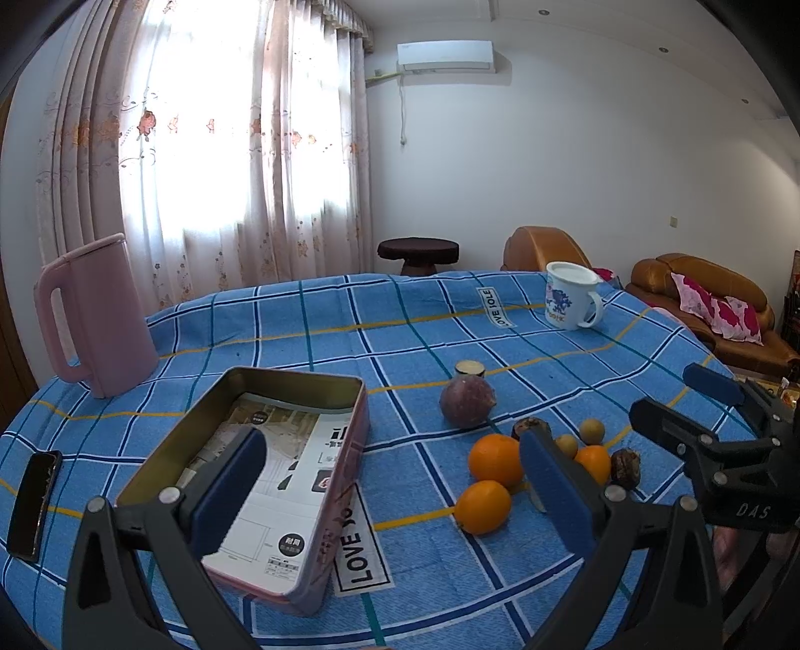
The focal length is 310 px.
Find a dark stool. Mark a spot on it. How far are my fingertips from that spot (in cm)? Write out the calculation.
Where the fingertips would meet: at (390, 421), depth: about 13.1 cm
Dark stool: at (418, 253), depth: about 207.9 cm
Forward = object depth - fingertip depth = 207.9 - 13.1 = 194.8 cm
Right of the fingertips: about 19.0 cm
Down from the fingertips: about -65.8 cm
Distance = sqrt(forward^2 + right^2 + down^2) = sqrt(194.8^2 + 19.0^2 + (-65.8)^2) = 206.5 cm
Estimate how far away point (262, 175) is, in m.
1.19
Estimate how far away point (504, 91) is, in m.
1.75
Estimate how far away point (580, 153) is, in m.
1.81
